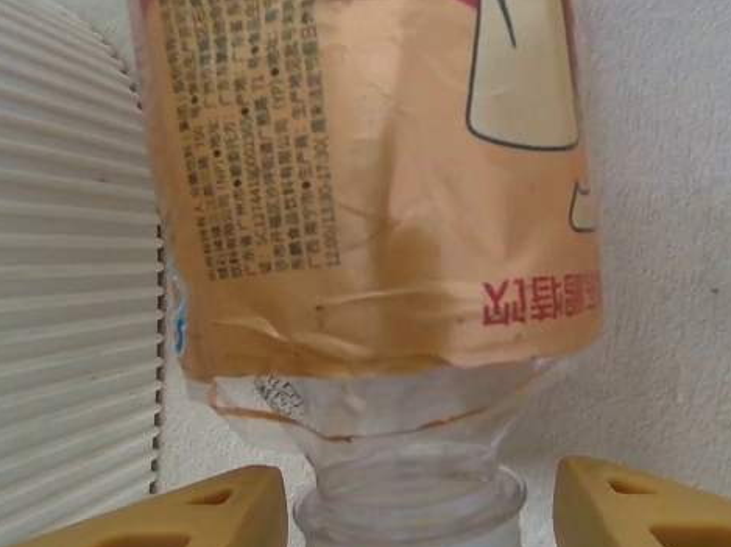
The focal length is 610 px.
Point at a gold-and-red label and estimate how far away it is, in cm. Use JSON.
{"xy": [370, 130], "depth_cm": 5.8}
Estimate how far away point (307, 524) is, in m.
0.08
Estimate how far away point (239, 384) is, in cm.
6.8
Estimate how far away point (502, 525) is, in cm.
7.9
